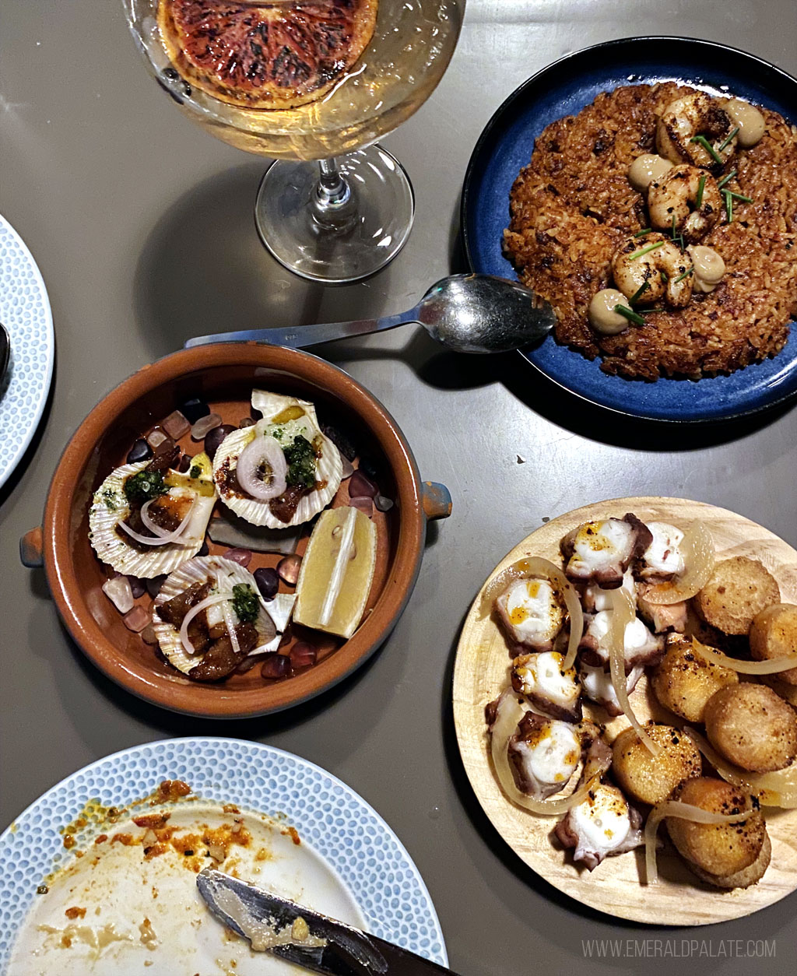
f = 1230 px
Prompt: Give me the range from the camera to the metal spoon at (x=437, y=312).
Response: 56.4 cm

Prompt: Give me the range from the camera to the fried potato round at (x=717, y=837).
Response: 50.3 cm

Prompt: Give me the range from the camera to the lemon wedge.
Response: 53.8 cm

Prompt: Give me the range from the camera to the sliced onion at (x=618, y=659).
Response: 52.6 cm

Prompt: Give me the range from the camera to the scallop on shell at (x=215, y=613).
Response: 53.7 cm

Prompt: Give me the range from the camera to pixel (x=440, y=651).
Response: 57.2 cm

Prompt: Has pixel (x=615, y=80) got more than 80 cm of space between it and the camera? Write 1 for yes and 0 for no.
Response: 0

